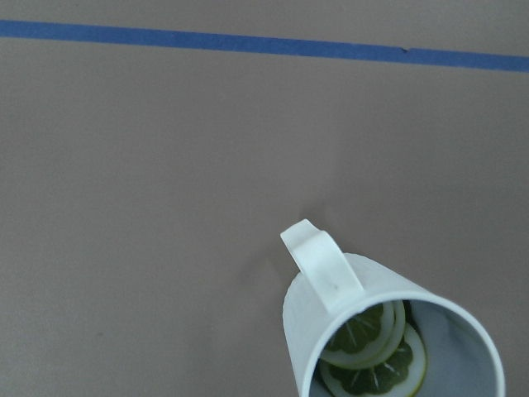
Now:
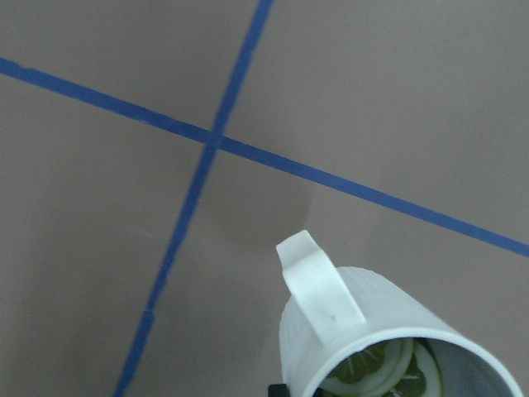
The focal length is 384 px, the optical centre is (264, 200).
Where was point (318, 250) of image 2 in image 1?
moved
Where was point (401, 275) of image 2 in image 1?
out of view
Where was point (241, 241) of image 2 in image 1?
out of view
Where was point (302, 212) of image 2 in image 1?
out of view
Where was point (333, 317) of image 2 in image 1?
moved
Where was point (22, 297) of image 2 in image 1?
[520, 320]
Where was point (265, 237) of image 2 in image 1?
out of view
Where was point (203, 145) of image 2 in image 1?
out of view
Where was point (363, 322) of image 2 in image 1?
moved
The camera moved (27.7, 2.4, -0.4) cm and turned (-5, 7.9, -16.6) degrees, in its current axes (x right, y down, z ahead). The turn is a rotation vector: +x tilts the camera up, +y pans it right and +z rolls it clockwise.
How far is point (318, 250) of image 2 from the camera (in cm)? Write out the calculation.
Match in image 1: it moved, so can't triangulate
Depth by eye ≈ 16.9 cm
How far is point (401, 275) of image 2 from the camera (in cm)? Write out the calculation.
Match in image 1: out of view, so can't triangulate
Depth by eye ≈ 32.1 cm
